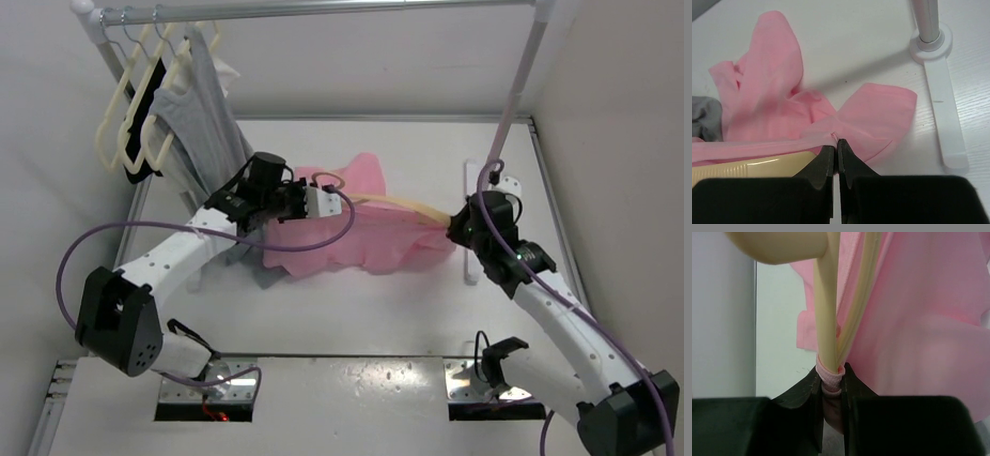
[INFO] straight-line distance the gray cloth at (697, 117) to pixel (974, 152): 57 centimeters.
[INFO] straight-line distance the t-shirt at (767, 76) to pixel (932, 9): 31 centimeters.
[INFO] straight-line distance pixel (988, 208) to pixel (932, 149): 10 centimeters.
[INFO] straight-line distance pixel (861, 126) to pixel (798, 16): 27 centimeters.
